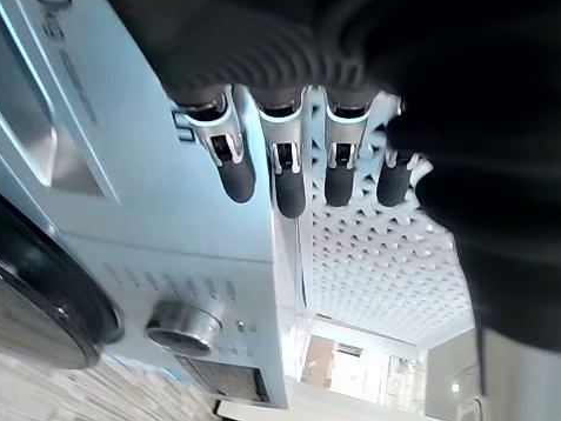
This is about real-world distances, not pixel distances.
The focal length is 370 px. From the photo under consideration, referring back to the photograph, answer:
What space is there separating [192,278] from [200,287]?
1.1 centimetres

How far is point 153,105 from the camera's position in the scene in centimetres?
15.1

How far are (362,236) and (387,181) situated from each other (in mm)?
169

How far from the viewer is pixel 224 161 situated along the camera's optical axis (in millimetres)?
137

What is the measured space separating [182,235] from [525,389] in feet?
0.579

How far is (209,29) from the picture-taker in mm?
71

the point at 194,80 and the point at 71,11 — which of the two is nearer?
the point at 194,80

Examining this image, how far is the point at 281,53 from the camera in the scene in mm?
72

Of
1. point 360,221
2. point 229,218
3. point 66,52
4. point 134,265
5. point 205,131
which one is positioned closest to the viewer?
point 205,131

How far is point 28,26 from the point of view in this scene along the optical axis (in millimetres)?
144

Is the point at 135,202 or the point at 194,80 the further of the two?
the point at 135,202

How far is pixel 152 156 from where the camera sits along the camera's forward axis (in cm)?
17.0

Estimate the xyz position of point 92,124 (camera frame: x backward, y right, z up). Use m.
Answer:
(-0.167, -0.078, 0.036)

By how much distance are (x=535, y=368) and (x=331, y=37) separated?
7.0 centimetres

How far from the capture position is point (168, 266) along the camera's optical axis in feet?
0.771

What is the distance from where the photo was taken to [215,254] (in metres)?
0.212

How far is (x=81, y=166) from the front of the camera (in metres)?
0.189

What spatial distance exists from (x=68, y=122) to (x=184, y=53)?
12.0 cm

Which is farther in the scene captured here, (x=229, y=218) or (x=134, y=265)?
(x=134, y=265)

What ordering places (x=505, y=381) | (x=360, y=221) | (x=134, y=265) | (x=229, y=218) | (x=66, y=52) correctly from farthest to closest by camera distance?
(x=360, y=221), (x=134, y=265), (x=229, y=218), (x=66, y=52), (x=505, y=381)

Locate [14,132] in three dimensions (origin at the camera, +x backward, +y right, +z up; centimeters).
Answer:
(-19.4, -12.6, 3.7)

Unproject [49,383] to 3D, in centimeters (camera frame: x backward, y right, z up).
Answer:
(-109.1, -65.4, -49.9)

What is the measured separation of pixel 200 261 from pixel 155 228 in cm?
3.2
